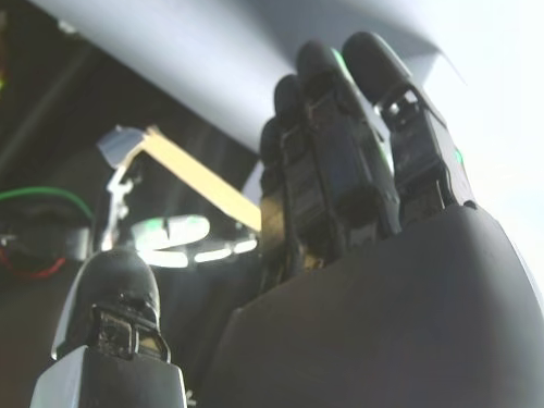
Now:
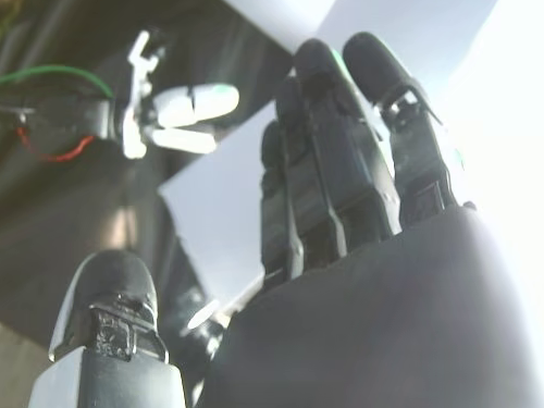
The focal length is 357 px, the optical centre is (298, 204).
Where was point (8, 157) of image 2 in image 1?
out of view
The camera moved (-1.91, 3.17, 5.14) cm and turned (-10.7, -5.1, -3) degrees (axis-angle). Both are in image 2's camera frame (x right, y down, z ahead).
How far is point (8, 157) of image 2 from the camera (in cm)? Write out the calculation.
Match in image 1: out of view, so can't triangulate
Depth by eye ~ 76.6 cm
